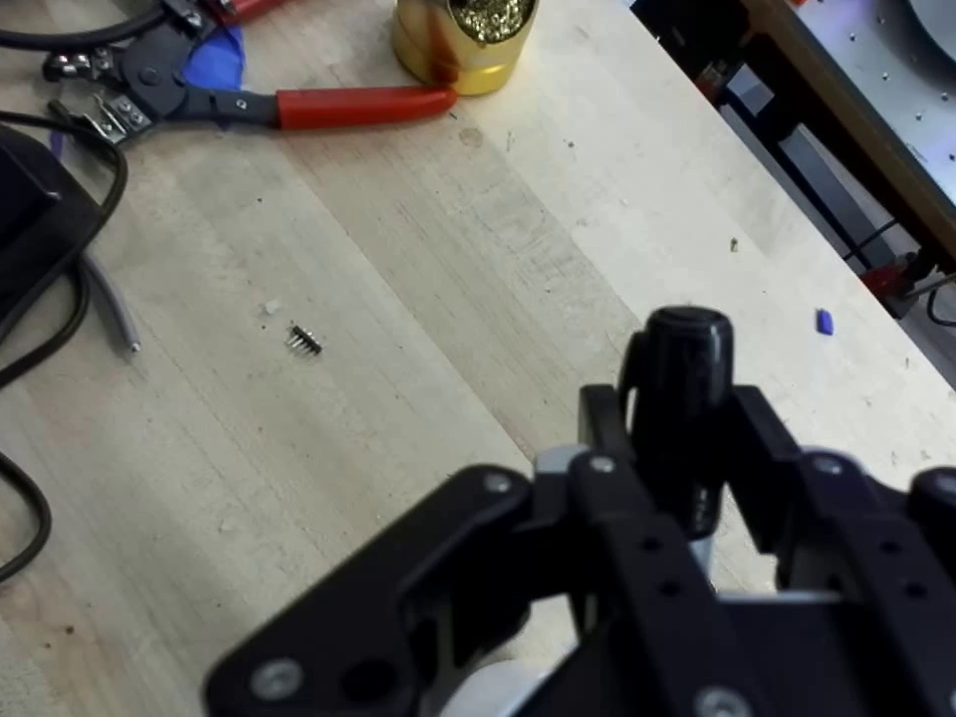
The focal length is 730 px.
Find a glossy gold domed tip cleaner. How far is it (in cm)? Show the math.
Location: (459, 38)
Edges: (393, 47), (522, 47)
Size in the image = 522 − 393 = 129 px
Actual size ≈ 6.5 cm
Distance = focal length × actual size / size in the image = 730 × 6.5 / 129 = 36.8 cm
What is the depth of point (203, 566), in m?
0.274
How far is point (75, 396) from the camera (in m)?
0.279
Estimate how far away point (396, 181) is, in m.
0.350
